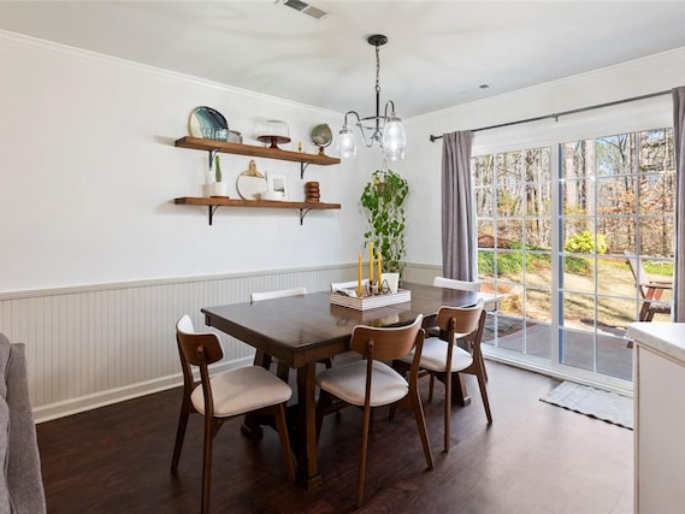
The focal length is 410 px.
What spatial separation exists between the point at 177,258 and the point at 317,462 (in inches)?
78.0

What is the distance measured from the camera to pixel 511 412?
284 cm

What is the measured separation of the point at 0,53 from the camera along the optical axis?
254cm

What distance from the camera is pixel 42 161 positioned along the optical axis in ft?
8.88

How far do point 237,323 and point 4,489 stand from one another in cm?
141

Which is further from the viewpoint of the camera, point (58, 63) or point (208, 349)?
point (58, 63)

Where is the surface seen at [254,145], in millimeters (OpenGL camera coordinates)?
(-795, 1013, -3727)

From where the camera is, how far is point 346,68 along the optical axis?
3133mm

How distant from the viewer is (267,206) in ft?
12.0

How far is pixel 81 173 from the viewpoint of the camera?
2.85 m

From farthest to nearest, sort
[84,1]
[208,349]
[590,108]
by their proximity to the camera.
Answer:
[590,108] → [84,1] → [208,349]

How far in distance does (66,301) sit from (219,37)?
2.04 m

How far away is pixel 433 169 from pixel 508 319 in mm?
1712

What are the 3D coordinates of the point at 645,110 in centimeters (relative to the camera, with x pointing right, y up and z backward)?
(220, 106, -300)

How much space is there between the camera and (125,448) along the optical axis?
2.39 metres

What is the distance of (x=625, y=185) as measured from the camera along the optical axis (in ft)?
10.4

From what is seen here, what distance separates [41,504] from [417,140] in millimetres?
4351

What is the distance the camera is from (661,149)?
9.88 feet

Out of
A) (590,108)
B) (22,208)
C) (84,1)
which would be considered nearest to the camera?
(84,1)

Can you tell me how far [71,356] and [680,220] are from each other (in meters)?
4.22

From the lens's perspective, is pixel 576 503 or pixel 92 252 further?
pixel 92 252

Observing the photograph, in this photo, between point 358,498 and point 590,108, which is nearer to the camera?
point 358,498

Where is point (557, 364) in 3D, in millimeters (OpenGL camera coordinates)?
(1853, -921, -3555)
